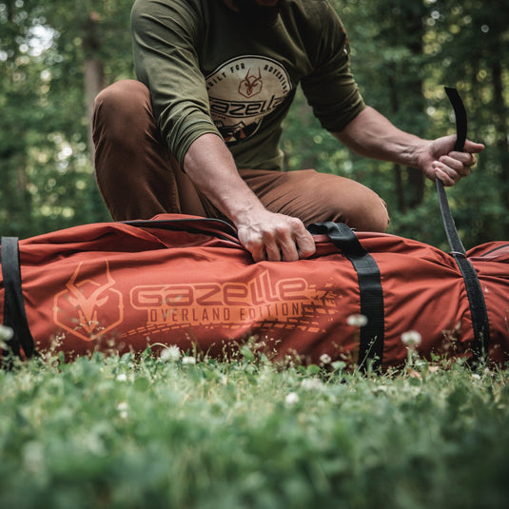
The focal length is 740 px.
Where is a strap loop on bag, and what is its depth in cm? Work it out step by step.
Position in the image: (365, 290)
Endpoints: (342, 224), (379, 368)
Apparent size = sqrt((379 - 342)**2 + (368 - 224)**2) = 149 px
Physical size ~ 27.4 cm
Distance = focal length * physical size / apparent size = 740 * 27.4 / 149 = 136.1 cm
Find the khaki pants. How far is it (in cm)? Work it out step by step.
Position in the image: (173, 191)
Endpoints: (96, 146), (387, 220)
Apparent size = sqrt((387 - 96)**2 + (220 - 146)**2) = 300 px
Physical size ~ 69.8 cm
Distance = focal length * physical size / apparent size = 740 * 69.8 / 300 = 172.2 cm
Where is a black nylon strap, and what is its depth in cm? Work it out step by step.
Position in the image: (458, 244)
Endpoints: (446, 87), (479, 359)
Apparent size = sqrt((479 - 446)**2 + (359 - 87)**2) = 274 px
Physical size ~ 51.9 cm
Distance = focal length * physical size / apparent size = 740 * 51.9 / 274 = 140.2 cm
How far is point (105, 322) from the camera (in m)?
1.306
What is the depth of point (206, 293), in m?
1.333
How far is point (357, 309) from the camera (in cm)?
134.9
